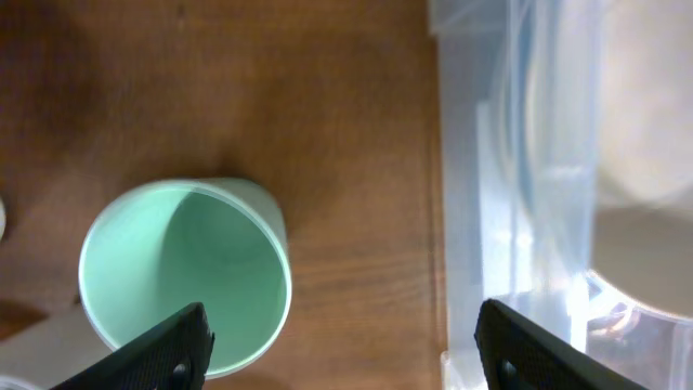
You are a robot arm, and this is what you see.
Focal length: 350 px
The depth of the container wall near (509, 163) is 8 inches.
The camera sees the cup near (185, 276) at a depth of 7 inches.
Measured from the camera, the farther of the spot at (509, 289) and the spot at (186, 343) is the spot at (509, 289).
